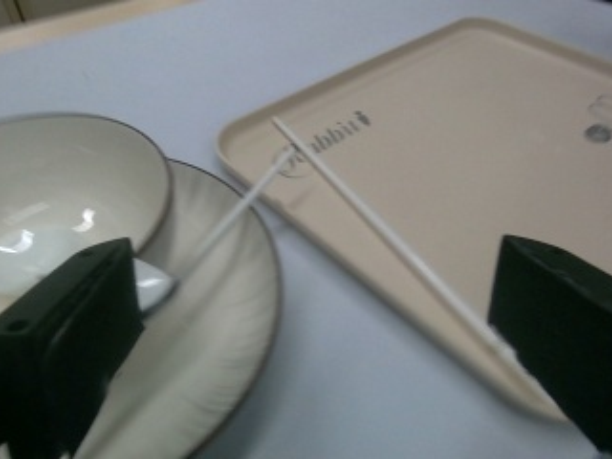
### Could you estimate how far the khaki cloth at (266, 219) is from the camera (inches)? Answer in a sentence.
I don't see any khaki cloth in this image.

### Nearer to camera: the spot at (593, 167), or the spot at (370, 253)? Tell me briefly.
The spot at (370, 253), by the look of it.

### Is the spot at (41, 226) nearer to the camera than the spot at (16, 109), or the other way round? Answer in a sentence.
The spot at (41, 226) sits closer.

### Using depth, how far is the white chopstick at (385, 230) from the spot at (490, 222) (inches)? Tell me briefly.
Around 2.8in.

